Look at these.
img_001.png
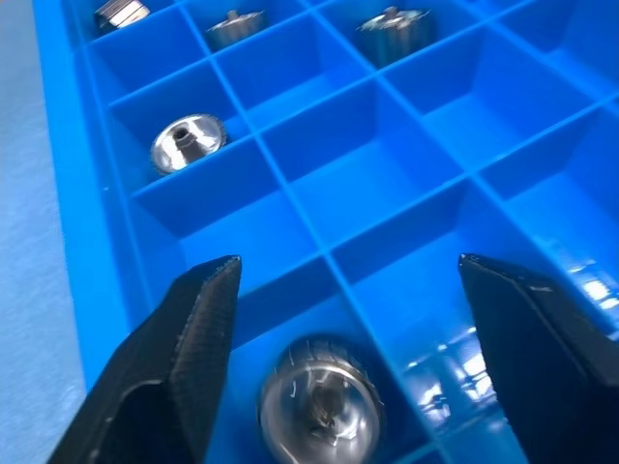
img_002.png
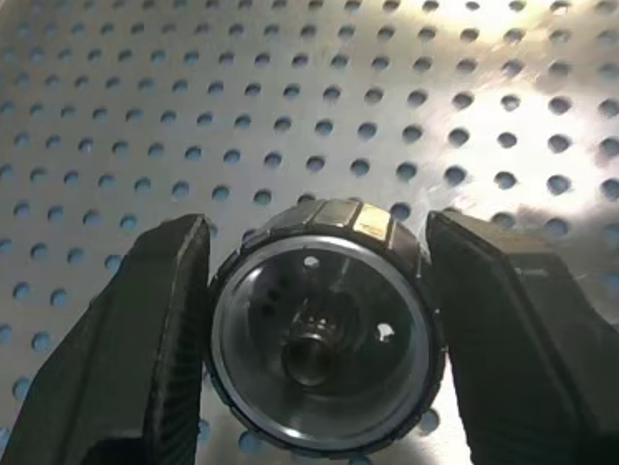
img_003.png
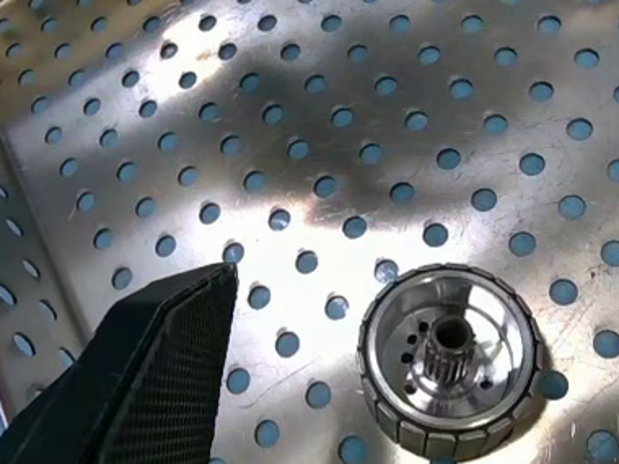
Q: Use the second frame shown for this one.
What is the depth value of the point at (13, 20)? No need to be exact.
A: 28 cm
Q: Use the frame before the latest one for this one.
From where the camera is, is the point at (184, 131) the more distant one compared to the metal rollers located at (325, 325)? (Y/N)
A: Y
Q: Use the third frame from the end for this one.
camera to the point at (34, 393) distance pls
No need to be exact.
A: 16 cm
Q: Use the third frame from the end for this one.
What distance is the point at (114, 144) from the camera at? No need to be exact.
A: 15 cm
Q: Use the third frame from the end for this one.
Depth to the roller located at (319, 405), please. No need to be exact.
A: 10 cm
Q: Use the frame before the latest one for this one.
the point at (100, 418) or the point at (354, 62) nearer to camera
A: the point at (100, 418)
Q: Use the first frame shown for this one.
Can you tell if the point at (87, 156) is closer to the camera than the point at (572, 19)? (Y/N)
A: Y
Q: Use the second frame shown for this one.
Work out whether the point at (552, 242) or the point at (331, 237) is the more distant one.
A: the point at (552, 242)
